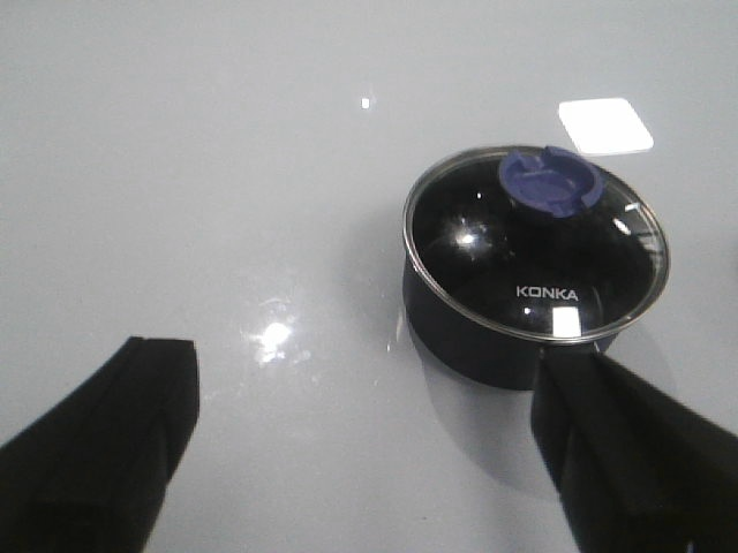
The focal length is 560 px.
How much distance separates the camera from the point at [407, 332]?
~16.8 inches

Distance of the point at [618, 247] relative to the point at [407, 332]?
~6.2 inches

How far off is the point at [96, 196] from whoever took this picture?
~20.0 inches

